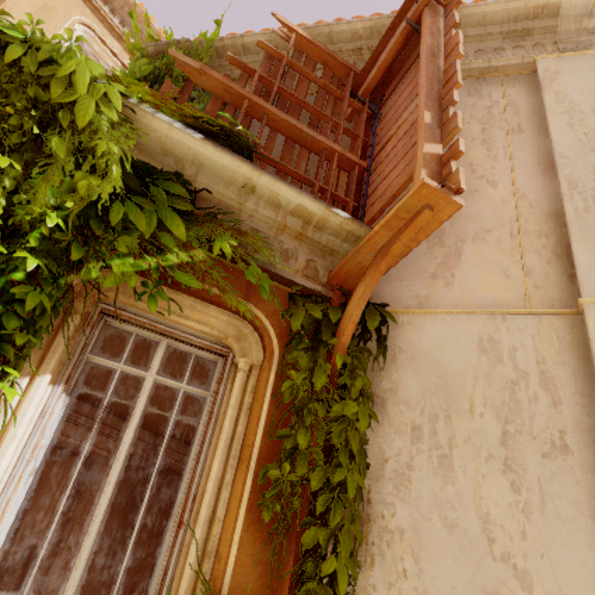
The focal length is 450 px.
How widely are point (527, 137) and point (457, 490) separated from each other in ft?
13.7

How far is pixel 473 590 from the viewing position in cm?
266

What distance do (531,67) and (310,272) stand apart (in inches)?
172

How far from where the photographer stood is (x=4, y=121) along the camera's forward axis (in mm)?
3291

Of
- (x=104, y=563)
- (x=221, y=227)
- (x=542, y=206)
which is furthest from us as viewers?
(x=104, y=563)

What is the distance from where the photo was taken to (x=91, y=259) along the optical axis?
340 cm

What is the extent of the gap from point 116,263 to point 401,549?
9.51 feet

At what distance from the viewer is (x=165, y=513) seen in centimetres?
825

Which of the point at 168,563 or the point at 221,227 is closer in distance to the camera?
the point at 168,563

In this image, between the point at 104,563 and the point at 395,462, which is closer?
the point at 395,462

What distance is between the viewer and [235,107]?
4869 millimetres

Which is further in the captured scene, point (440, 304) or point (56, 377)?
point (440, 304)

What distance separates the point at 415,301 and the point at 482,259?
2.66 ft

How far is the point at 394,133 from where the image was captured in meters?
4.99

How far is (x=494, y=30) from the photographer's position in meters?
6.05

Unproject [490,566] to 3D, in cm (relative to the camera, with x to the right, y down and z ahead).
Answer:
(129, 179, 272)

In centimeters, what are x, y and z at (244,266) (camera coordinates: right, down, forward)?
(-43, -24, 385)

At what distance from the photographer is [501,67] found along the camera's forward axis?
5.99 metres

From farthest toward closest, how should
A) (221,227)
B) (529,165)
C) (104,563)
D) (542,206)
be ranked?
1. (104,563)
2. (529,165)
3. (542,206)
4. (221,227)

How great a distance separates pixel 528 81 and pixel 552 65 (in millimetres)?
302

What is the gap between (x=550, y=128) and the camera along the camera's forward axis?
4951mm

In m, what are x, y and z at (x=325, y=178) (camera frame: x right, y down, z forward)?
(0.33, -1.27, 5.01)

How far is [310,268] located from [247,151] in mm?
1132
